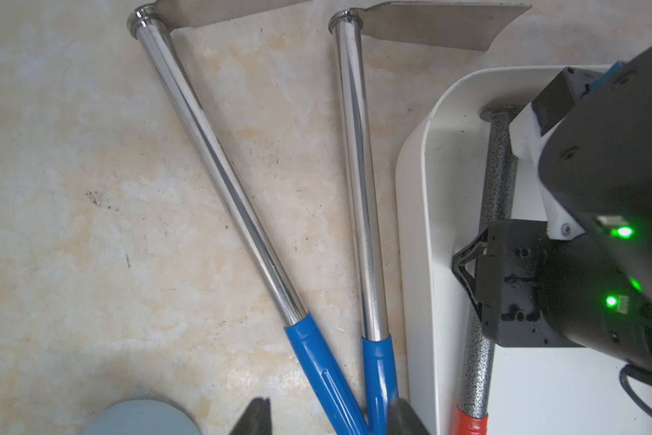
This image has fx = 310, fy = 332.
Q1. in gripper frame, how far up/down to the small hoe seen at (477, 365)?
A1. 0.116 metres down

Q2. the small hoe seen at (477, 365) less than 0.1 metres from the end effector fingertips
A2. No

